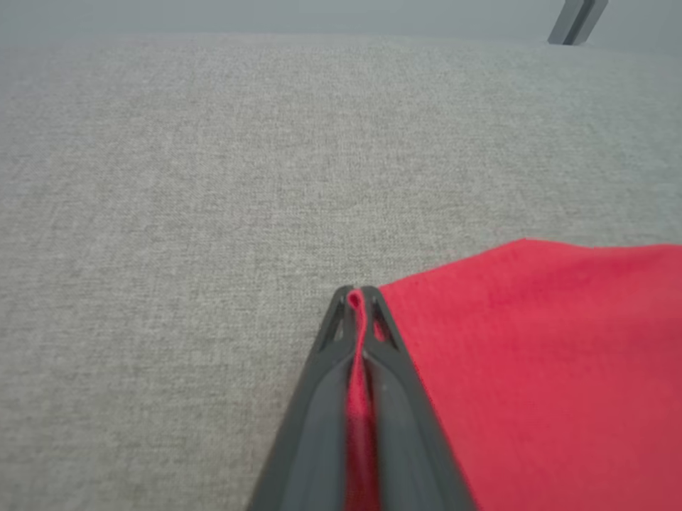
### What is the depth value of the point at (x=553, y=489)? Report lengths in millimeters. Use a full sentence.
Seen from the camera, the point at (x=553, y=489) lies at a depth of 77 millimetres.

### distance the point at (x=257, y=99) and the point at (x=314, y=372)
Report lengths in millimeters. Use a full sentence.
The distance from the point at (x=257, y=99) to the point at (x=314, y=372) is 148 millimetres.

### Estimate depth: the point at (x=257, y=99). Report lengths in millimeters. Use a full sentence.
In this image, the depth of the point at (x=257, y=99) is roughly 176 millimetres.

### distance from camera to the point at (x=483, y=473)? Report lengths in millimeters. Use a full sentence.
The point at (x=483, y=473) has a depth from the camera of 79 millimetres.

### camera to the point at (x=314, y=372) distance pls
Report lengths in millimeters. Use a full sentence.
In this image, the depth of the point at (x=314, y=372) is roughly 74 millimetres.

### I'd like to know which is nearer the camera: the point at (x=126, y=111) or the point at (x=54, y=241). Use a full sentence.
In this photo, of the point at (x=126, y=111) and the point at (x=54, y=241), the one closer to the camera is the point at (x=54, y=241).

